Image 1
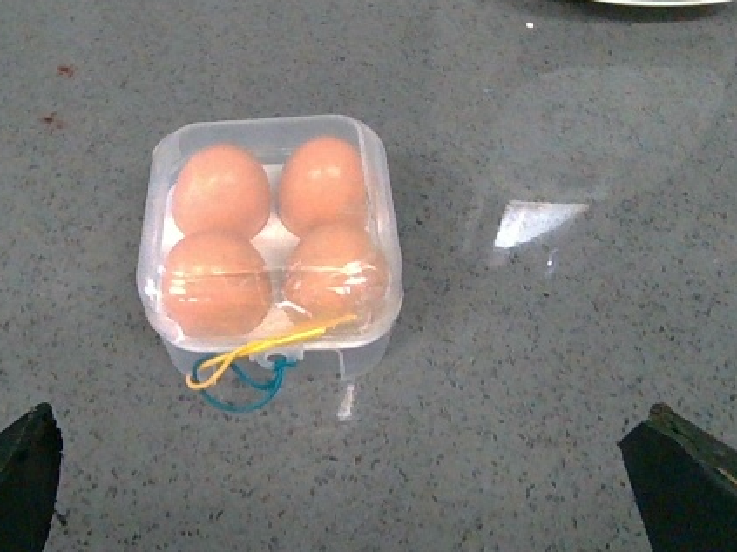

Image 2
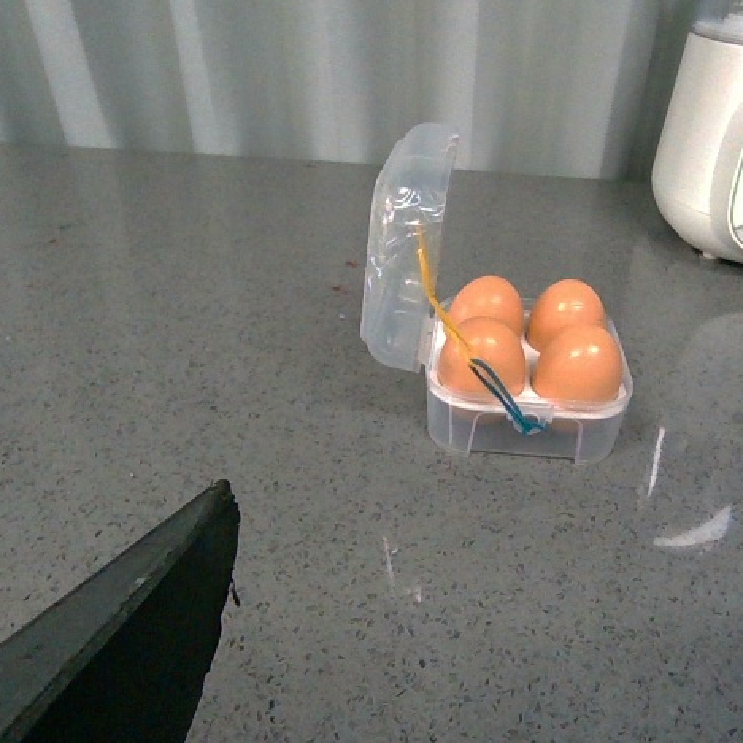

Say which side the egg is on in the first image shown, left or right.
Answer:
left
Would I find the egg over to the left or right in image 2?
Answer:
right
